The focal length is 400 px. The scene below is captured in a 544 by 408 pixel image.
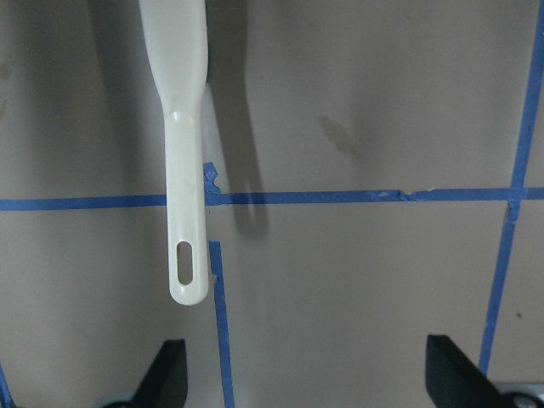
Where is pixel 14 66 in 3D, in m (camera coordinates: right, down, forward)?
(-0.188, -0.099, 0.284)

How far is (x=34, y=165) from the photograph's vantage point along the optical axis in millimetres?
304

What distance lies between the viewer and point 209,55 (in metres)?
0.273

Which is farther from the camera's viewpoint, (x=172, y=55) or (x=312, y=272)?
(x=312, y=272)

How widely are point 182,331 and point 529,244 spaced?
0.284 metres

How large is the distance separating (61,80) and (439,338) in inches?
11.44

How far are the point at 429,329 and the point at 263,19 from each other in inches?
10.52

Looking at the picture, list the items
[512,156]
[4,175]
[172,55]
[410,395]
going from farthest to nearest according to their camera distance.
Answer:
[410,395] → [4,175] → [512,156] → [172,55]

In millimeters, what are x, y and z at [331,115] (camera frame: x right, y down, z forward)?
(41, -63, 279)

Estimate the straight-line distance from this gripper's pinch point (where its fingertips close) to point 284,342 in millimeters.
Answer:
182

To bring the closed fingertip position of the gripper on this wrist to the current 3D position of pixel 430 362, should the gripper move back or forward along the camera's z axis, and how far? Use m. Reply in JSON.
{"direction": "back", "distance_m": 0.018}

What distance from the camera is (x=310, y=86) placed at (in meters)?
0.274

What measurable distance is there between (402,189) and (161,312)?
218 millimetres

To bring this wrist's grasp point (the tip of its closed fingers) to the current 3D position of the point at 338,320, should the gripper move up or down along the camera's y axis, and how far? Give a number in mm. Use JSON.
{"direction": "down", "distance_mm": 38}

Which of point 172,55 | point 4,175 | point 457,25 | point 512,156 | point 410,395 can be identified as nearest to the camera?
point 172,55

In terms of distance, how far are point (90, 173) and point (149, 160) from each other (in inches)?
1.90

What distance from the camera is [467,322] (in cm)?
31.6

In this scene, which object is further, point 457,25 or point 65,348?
point 65,348

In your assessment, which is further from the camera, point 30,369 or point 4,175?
point 30,369

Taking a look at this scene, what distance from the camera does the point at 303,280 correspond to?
0.315 meters

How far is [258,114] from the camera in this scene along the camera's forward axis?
282mm

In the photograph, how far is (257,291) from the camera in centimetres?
32.1

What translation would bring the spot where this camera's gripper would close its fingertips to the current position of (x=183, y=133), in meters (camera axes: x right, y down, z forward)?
(-0.064, -0.098, 0.070)

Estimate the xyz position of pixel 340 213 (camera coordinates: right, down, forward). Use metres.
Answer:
(0.050, 0.007, 0.298)

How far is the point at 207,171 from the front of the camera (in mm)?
296

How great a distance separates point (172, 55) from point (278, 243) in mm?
156

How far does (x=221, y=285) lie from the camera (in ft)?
1.055
